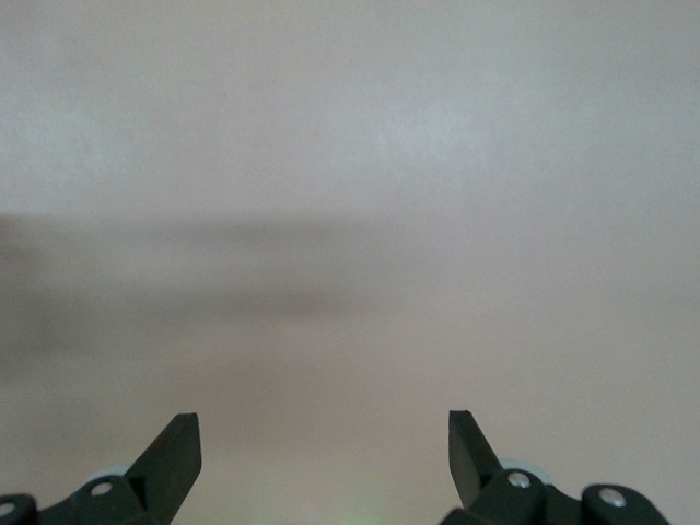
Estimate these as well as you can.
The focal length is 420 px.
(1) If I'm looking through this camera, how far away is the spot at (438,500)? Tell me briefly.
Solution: Looks like 25.7 inches.
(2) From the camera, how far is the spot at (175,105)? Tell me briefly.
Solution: I'd say 20.8 inches.
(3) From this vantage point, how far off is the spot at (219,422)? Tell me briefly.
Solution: 24.6 inches.
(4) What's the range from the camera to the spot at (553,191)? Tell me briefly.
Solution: Maybe 21.5 inches.
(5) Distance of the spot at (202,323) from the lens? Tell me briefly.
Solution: I'd estimate 23.3 inches.
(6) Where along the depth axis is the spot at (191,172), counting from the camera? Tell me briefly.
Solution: Roughly 21.5 inches.
